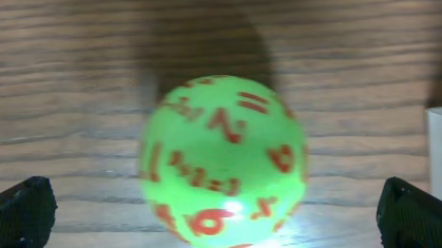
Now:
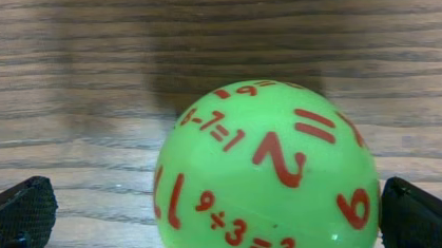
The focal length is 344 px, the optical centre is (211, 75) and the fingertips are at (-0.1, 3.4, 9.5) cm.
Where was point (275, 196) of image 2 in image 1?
[224, 150]
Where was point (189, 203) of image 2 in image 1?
[165, 160]
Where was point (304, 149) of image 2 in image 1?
[245, 118]
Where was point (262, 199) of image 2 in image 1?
[214, 153]
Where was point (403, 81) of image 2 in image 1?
[335, 75]
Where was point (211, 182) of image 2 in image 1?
[179, 143]
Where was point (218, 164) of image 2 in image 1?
[184, 131]
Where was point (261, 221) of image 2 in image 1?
[214, 167]
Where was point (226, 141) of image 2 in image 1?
[189, 116]
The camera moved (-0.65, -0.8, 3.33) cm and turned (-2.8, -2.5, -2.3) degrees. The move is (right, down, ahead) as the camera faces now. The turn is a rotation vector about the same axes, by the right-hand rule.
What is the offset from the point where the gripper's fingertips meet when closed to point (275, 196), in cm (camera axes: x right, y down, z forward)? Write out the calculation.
Same point in image 1: (224, 150)
Lens distortion: small
With the camera's turn undone = (224, 150) rotated by (2.8, 2.5, 2.3) degrees = (236, 133)
Parallax in y = 133 − 196 = -63 px
Pixels from centre = 133 − 75 = 58 px
Depth = (focal length × move down − pixels from centre × move ahead) ÷ parallax = (344 × (-0.8) − 58 × 3.33) ÷ (-63) = (-275.2 − 193.14) ÷ (-63) = -468.34 ÷ (-63) = 7.4 cm
Right of the camera = (x − centre x) × depth ÷ focal length = (275 − 211) × 7.4 ÷ 344 = 1.4 cm
Down from the camera = (y − centre y) × depth ÷ focal length = (196 − 75) × 7.4 ÷ 344 = 2.6 cm
From the fingertips = (right, down, depth) − fingertips = (1.4, 2.6, 7.4) − (-0.1, 3.4, 9.5) = (1.5, -0.8, -2.1) cm
Between the fingers? maybe
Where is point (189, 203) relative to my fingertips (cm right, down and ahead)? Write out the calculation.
Same point in image 1: (165, 160)
Lens distortion: small
With the camera's turn undone = (165, 160) rotated by (2.8, 2.5, 2.3) degrees = (178, 140)
Parallax in y = 140 − 203 = -63 px
Pixels from centre = 140 − 75 = 65 px
Depth = (focal length × move down − pixels from centre × move ahead) ÷ parallax = (344 × (-0.8) − 65 × 3.33) ÷ (-63) = (-275.2 − 216.45) ÷ (-63) = -491.65 ÷ (-63) = 7.8 cm
Right of the camera = (x − centre x) × depth ÷ focal length = (189 − 211) × 7.8 ÷ 344 = -0.5 cm
Down from the camera = (y − centre y) × depth ÷ focal length = (203 − 75) × 7.8 ÷ 344 = 2.9 cm
From the fingertips = (right, down, depth) − fingertips = (-0.5, 2.9, 7.8) − (-0.1, 3.4, 9.5) = (-0.4, -0.5, -1.7) cm
Between the fingers? maybe
